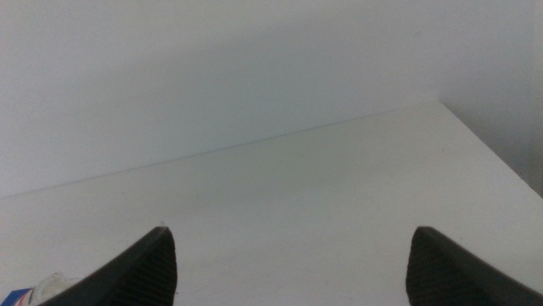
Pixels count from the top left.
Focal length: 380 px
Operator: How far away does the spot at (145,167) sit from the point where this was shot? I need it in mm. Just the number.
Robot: 677
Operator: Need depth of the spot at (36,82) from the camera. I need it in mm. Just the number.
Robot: 614
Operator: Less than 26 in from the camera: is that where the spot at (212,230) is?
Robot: yes
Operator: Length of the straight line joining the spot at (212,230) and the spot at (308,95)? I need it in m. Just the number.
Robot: 0.279
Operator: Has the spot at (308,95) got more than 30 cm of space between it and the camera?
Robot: yes
